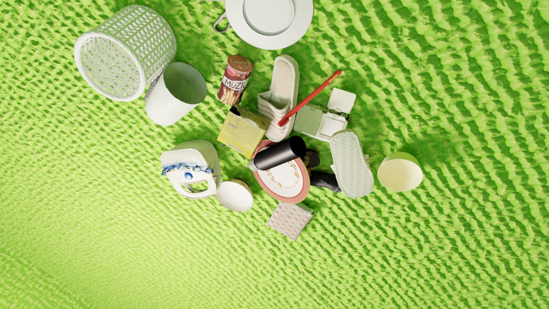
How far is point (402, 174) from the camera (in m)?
1.062
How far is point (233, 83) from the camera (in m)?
1.028
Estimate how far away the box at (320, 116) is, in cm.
104.8
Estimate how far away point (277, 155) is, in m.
1.131
